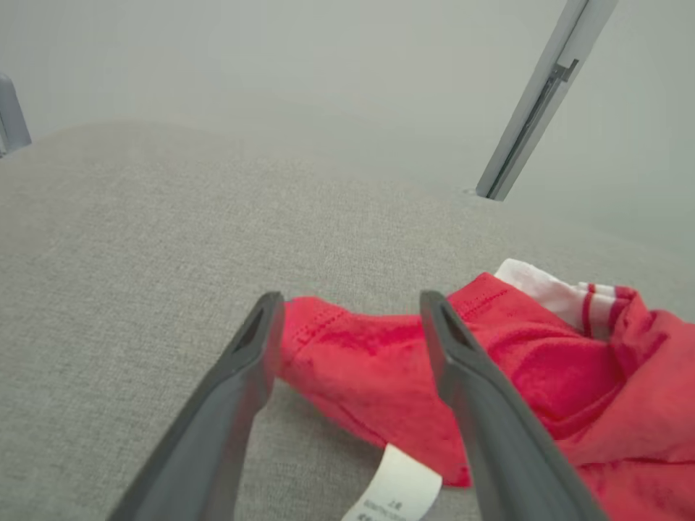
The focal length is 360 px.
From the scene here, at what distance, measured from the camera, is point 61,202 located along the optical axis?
244mm

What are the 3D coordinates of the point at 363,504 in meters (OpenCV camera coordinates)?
(0.005, 0.083, 0.115)

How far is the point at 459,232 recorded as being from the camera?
31.1cm

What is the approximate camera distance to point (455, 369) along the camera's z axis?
76 millimetres

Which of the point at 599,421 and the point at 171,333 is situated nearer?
the point at 599,421

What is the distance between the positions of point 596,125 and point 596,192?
13.9 cm

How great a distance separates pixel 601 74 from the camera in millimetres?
566

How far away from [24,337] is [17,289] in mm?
36

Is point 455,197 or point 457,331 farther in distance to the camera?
point 455,197

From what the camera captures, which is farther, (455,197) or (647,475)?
(455,197)

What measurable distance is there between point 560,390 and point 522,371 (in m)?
0.020

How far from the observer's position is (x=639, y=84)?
0.564 metres

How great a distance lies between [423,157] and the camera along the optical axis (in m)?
0.706

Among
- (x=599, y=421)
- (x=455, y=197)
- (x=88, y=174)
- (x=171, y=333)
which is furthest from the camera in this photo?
(x=455, y=197)

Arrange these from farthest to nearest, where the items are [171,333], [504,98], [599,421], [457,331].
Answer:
[504,98], [171,333], [599,421], [457,331]

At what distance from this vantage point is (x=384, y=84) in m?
0.633

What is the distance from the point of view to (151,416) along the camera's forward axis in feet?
0.477

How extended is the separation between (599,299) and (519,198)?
599mm

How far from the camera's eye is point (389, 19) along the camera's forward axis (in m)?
0.574

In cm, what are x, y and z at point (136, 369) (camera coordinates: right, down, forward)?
(-9.6, 4.9, 16.0)

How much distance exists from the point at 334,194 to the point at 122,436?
24.0 centimetres

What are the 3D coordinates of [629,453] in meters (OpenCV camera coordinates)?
(0.111, 0.076, 0.128)

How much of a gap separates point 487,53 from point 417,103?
5.30 inches
